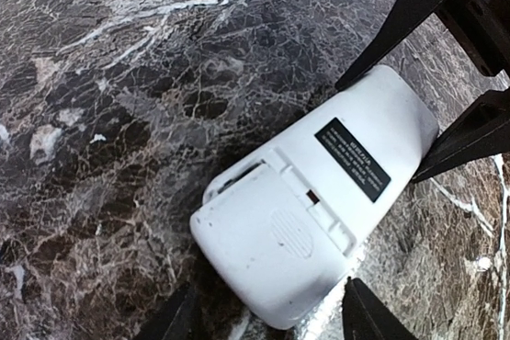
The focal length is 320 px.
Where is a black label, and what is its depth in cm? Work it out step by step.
Pixel: (339, 141)
Edges: (325, 126), (383, 191)
Span in pixels = √((383 - 325)² + (191 - 126)²) = 87 px
Actual span ≈ 3.6 cm
Depth = focal length · actual span / span in pixels = 320 · 3.6 / 87 = 13.2 cm
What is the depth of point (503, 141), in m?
0.112
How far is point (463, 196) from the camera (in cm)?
16.9
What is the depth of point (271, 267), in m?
0.093
